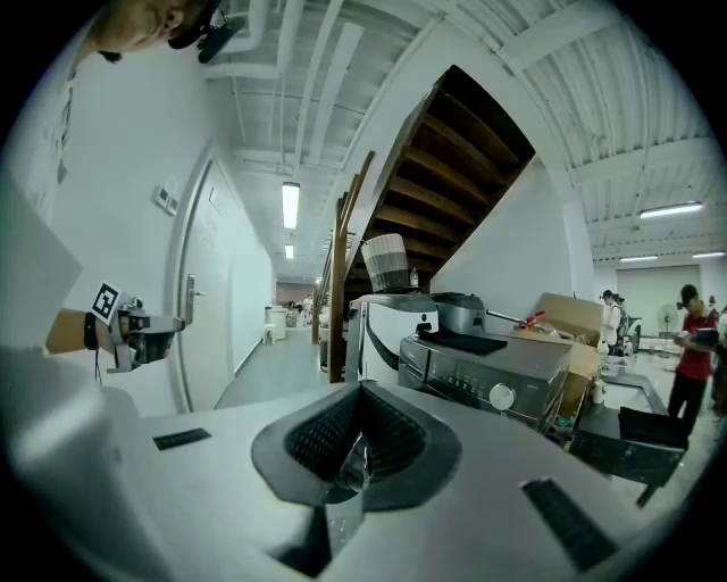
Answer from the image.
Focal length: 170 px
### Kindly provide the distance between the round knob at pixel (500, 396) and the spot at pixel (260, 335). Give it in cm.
403.9

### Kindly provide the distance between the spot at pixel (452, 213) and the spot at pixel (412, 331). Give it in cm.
131.9

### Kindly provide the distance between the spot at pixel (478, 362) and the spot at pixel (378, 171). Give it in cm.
159.8

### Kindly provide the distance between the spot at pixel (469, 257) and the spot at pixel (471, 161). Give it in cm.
107.4

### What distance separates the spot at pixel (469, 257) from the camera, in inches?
73.5

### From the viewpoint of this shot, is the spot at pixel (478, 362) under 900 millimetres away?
Yes.

